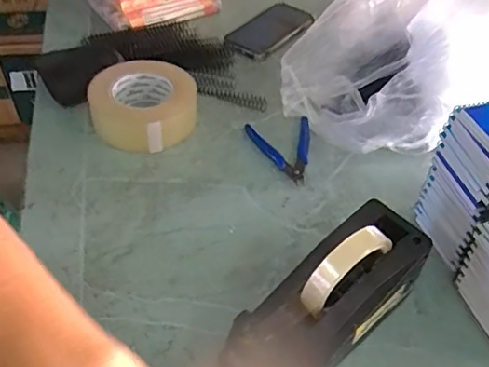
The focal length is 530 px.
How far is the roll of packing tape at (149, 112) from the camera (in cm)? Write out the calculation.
Edges: (88, 106), (197, 106)
Actual span ≈ 14.0 cm
Span in pixels = 197 - 88 = 109 px
Distance = focal length × actual span / span in pixels = 530 × 14.0 / 109 = 68.1 cm
